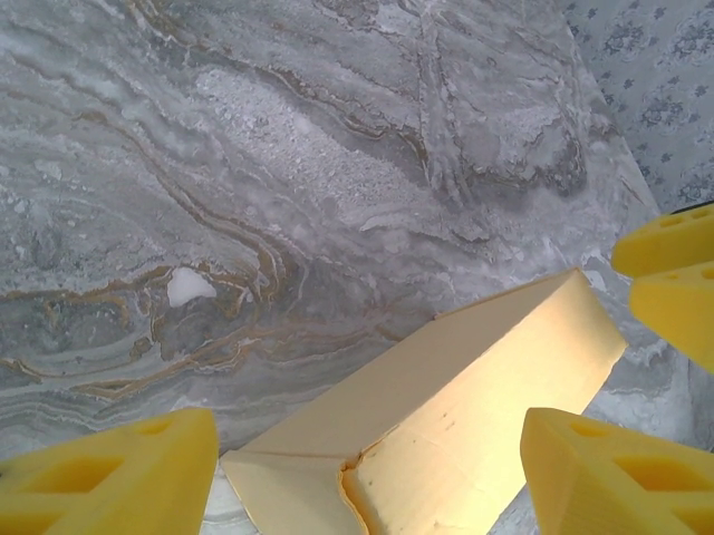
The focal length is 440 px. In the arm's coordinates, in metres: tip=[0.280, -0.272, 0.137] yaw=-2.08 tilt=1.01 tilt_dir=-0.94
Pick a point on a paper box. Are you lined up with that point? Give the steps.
Paper box: pixel (405, 448)
Spot straight below the gripper: (211, 449)
Gap right in the picture ≈ 0.024 m
Gap up in the picture ≈ -0.002 m
Picture right, in the arm's axes = (cos(yaw), sin(yaw)) = (cos(-2.08), sin(-2.08)) = (-0.487, -0.873)
Picture up, in the arm's axes = (-sin(yaw), cos(yaw)) = (0.873, -0.487)
Move = gap right * picture right + gap up * picture up = 0.024 * (-0.487, -0.873) + (-0.002) * (0.873, -0.487) = (-0.013, -0.020) m
New position = tip + move = (0.280, -0.272) + (-0.013, -0.020) = (0.267, -0.292) m
Distance to move = sqrt((-0.013)^2 + (-0.020)^2) = 0.024 m
Lined up (within 0.02 m)? 0.024 >= 0.02, so no
